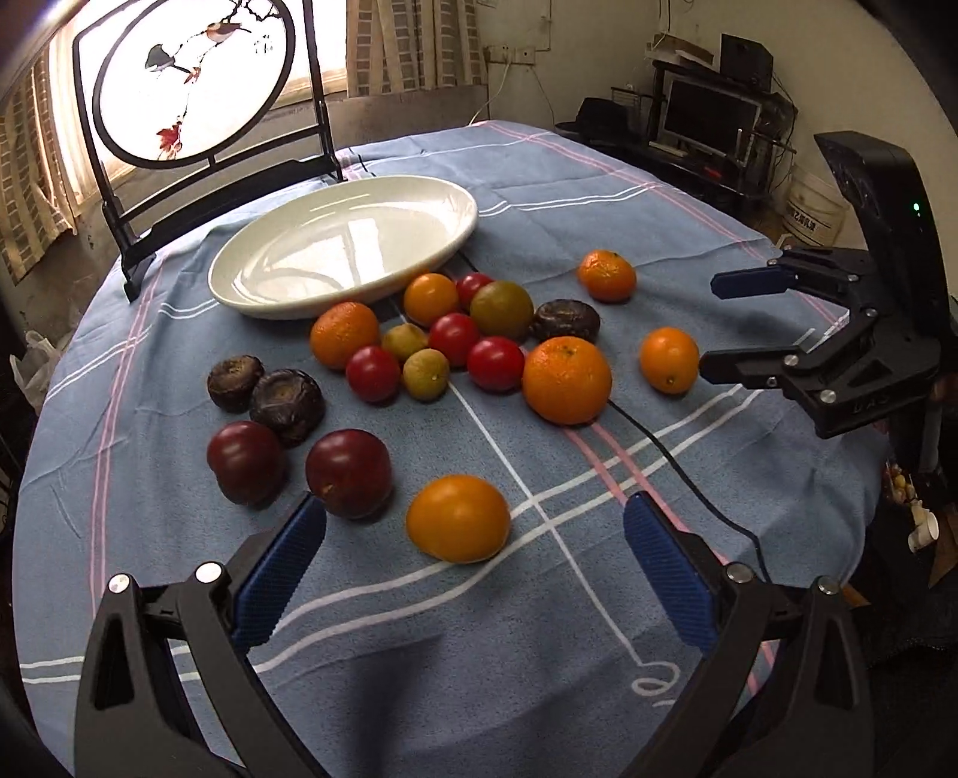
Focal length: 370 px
What gripper opening do I need for the orange at pixel (458, 517)? Answer: 4.0 cm
I want to know how far the orange at pixel (458, 517) is from the camera. Answer: 12.6 cm
